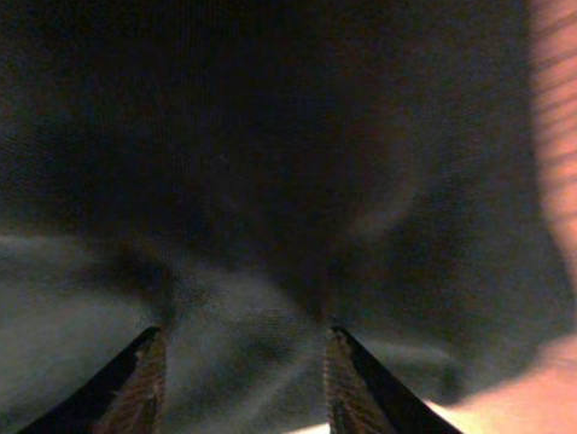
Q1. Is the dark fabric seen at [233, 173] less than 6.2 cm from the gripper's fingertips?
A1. Yes.

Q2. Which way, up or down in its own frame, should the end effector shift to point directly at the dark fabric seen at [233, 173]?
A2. Up.

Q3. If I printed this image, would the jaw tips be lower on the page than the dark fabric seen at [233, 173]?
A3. Yes.

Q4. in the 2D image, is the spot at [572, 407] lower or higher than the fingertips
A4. Lower.

